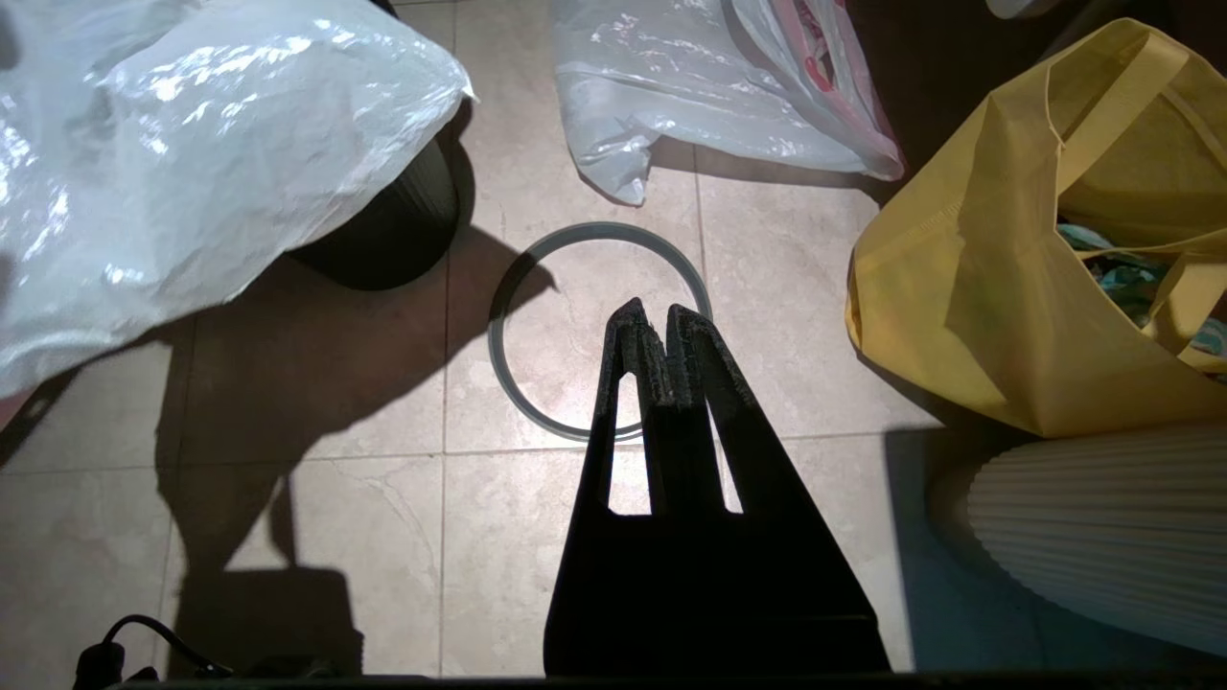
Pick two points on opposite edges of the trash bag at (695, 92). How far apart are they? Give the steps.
True span ~ 34.5 cm
Edge pixels: (561, 106), (869, 75)
Apparent span = sqrt((869 - 561)**2 + (106 - 75)**2) = 310 px
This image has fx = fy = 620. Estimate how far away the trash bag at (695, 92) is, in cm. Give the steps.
Distance = focal length * true span / apparent span = 620 * 34.5 / 310 = 69.0 cm
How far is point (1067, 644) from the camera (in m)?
0.624
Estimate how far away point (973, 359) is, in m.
0.564
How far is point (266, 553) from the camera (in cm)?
66.9
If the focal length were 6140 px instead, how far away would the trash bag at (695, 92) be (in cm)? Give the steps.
Distance = focal length * true span / apparent span = 6140 * 34.5 / 310 = 683.3 cm
